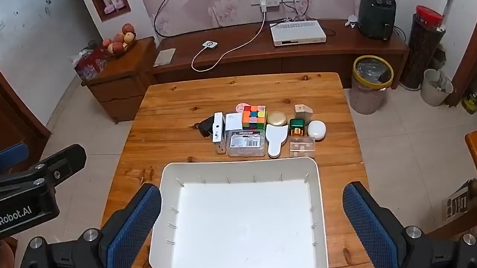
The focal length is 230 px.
Question: Exceeds 10 centimetres in width: the scrambled puzzle cube? Return a boolean.
Answer: False

Question: Estimate, in the real 3D scene, the distance from the scrambled puzzle cube at pixel 254,114 to the white tray at pixel 244,224. Round it. Say it as you would aloud.
Answer: Twenty-five centimetres

Question: Tell me the distance from the viewpoint to the scrambled puzzle cube. Round it. Say it as you would aloud.
Answer: Fifty-five centimetres

